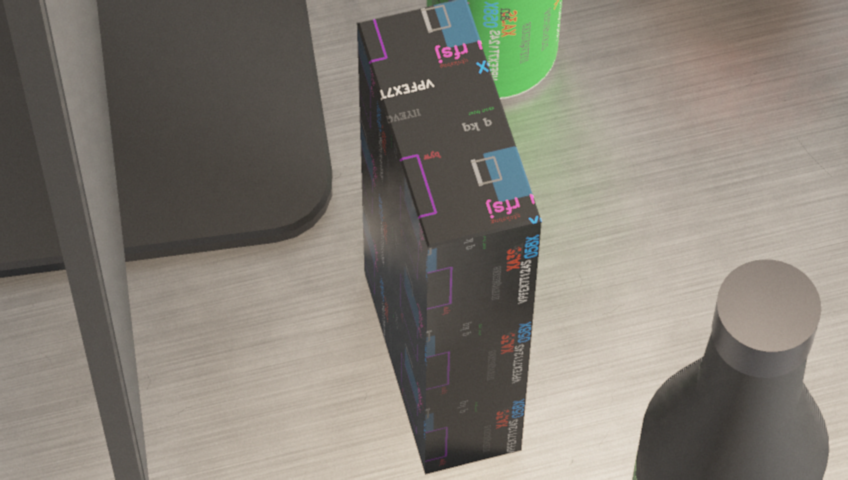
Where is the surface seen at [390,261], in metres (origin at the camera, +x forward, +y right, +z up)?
(0.950, -0.012, -0.008)

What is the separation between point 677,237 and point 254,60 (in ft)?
0.60

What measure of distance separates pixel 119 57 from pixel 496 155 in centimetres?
26.3

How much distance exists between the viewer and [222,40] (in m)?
1.08

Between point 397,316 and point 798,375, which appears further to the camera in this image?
point 397,316

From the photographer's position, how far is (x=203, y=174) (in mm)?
1051

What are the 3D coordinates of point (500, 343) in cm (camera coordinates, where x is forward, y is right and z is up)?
(92.0, 2.6, -3.5)

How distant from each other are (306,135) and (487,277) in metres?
0.20

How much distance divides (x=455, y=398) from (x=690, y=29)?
22.7 cm

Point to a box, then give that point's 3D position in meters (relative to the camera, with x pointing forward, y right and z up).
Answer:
[446, 233], at (0.849, 0.007, 0.002)

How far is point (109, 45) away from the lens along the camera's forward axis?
3.543 ft

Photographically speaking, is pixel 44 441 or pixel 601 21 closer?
pixel 44 441

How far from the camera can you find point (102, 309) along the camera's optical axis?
0.74 m

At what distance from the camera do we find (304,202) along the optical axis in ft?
3.43

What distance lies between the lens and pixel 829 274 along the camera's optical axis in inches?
41.03

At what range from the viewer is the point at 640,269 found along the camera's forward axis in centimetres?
104.3

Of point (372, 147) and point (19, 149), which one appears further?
point (19, 149)

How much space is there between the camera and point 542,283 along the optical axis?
3.411ft
